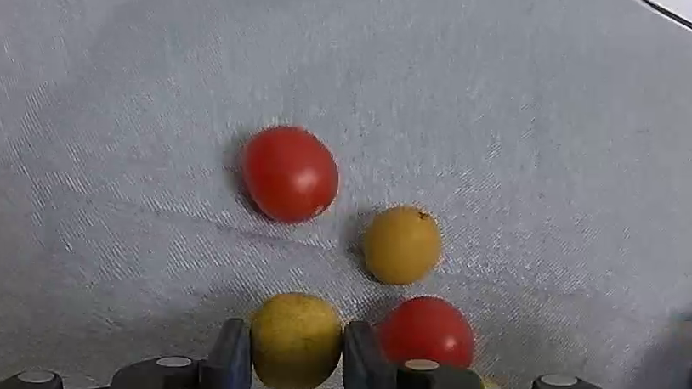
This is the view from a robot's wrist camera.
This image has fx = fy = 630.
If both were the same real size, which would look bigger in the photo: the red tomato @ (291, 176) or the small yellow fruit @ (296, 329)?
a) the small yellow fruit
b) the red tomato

a

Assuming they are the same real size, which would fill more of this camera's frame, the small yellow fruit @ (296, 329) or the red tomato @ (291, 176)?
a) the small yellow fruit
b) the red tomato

a

